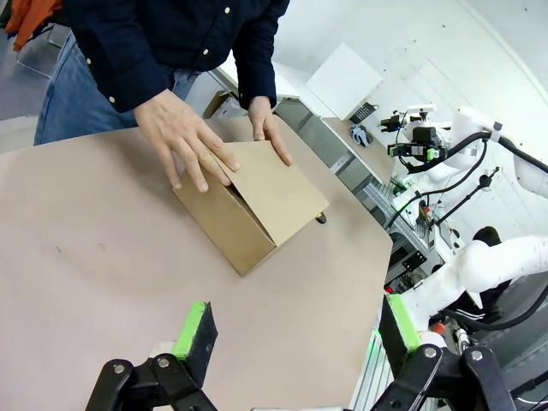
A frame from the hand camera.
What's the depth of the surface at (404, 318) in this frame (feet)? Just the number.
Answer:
0.4
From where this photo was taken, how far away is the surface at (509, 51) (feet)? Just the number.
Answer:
7.4
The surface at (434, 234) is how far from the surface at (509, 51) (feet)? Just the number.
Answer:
7.4
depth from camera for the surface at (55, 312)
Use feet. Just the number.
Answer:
0.8
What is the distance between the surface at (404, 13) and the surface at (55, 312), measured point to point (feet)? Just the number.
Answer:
11.7
